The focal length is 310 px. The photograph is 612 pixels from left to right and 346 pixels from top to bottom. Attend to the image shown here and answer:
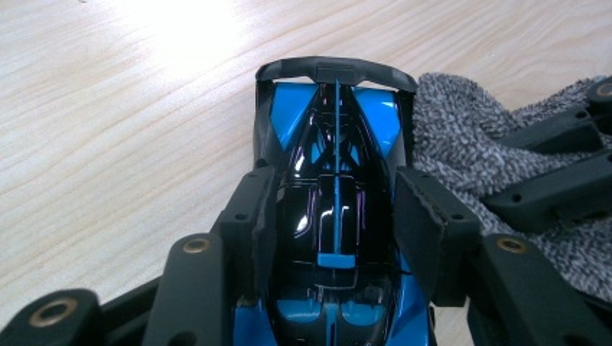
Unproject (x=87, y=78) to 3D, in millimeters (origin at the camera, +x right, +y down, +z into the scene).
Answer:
(-117, -51, 166)

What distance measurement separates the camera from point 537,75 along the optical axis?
0.191m

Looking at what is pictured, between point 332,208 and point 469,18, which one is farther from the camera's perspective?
point 469,18

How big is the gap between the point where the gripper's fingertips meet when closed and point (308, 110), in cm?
3.2

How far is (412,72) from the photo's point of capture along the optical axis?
18.4 centimetres

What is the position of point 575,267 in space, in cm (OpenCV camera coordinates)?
(9.3, 3.2, 10.7)

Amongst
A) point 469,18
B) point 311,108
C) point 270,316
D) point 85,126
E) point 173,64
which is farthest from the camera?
point 469,18

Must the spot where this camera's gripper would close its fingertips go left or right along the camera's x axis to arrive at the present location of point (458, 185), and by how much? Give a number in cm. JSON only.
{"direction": "right", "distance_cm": 4.4}

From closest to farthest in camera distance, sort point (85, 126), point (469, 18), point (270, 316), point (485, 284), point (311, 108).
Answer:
1. point (485, 284)
2. point (270, 316)
3. point (311, 108)
4. point (85, 126)
5. point (469, 18)

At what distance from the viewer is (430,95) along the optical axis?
11.6 cm

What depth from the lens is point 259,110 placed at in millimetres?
116

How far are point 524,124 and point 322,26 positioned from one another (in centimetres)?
13.3

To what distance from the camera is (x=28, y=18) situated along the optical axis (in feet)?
0.604

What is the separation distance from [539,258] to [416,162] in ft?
0.170

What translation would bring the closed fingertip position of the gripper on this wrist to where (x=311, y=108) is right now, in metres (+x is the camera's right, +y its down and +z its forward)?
(-0.008, -0.031, 0.002)

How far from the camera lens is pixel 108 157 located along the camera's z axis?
0.144 metres

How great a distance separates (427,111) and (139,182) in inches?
4.88

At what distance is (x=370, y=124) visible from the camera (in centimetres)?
11.4

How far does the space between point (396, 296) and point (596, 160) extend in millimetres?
72

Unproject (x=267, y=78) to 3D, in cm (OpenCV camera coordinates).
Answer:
(-1.4, -3.5, 11.7)

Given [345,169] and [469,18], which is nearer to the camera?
[345,169]

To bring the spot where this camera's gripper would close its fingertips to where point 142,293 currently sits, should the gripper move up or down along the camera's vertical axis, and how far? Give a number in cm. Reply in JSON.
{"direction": "down", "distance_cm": 1.7}

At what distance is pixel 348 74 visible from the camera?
4.83 inches

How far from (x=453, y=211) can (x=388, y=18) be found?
0.179 meters

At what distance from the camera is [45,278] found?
11.8cm

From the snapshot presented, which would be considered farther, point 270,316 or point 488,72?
point 488,72

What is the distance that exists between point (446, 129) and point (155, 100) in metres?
0.140
